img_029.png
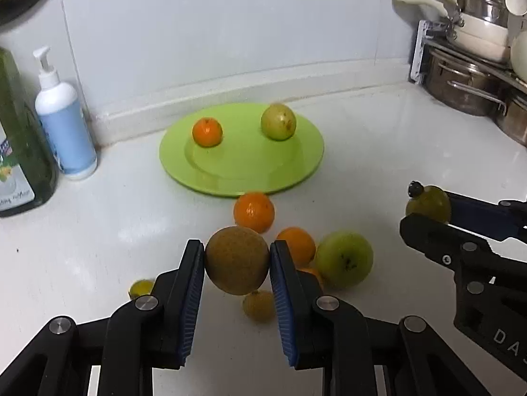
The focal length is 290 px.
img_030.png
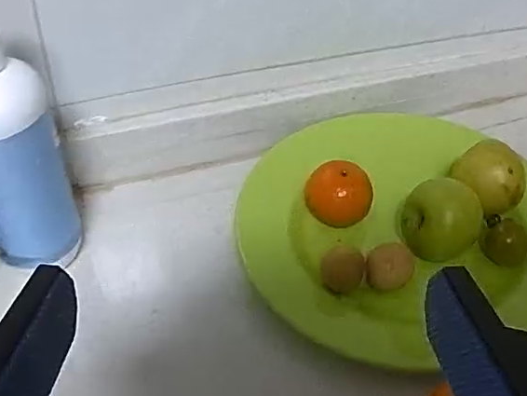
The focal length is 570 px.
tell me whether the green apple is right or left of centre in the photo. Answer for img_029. right
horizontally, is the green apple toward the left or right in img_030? right
